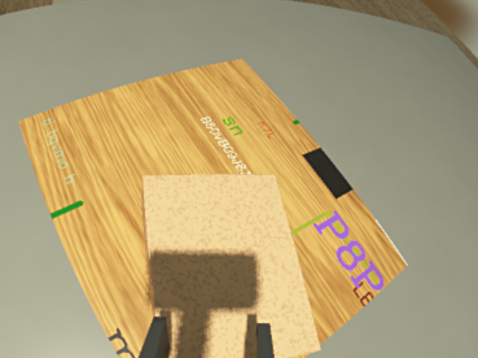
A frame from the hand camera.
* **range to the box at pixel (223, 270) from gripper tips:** 5.1 cm
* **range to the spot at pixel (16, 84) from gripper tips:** 26.9 cm
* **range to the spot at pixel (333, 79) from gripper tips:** 32.6 cm
